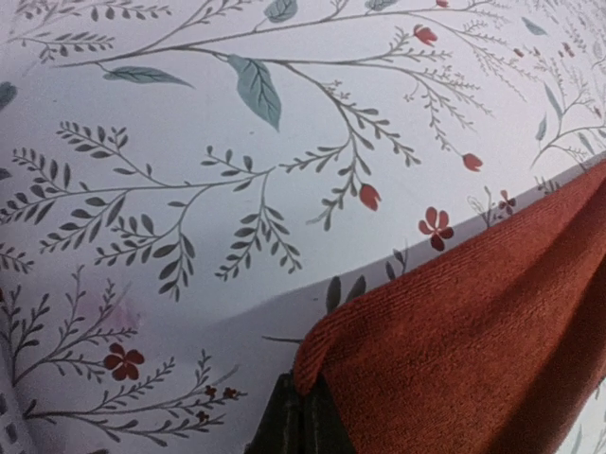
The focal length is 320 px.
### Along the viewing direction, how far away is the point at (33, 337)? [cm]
The depth is 8.7 cm.

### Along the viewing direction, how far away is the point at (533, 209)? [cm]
The depth is 12.5 cm.

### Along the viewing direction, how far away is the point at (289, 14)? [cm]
The depth is 13.0 cm.

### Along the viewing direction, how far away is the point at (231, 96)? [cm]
The depth is 11.7 cm.

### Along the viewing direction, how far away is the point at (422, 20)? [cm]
The depth is 14.6 cm.

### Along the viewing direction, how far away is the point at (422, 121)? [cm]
The depth is 13.0 cm.

